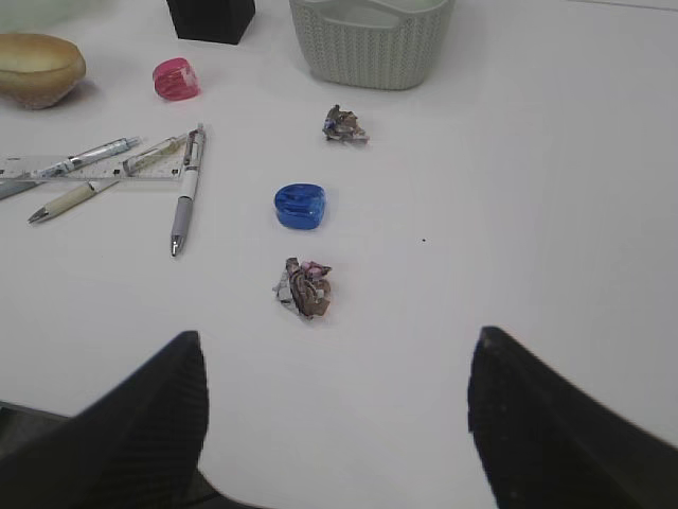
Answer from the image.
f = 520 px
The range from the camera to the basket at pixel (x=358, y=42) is 47.8cm.
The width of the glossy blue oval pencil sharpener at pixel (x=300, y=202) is 3.9cm.
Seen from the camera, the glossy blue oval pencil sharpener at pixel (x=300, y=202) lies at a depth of 42.1cm.
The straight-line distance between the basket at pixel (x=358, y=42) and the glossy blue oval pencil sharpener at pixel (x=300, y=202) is 16.6cm.
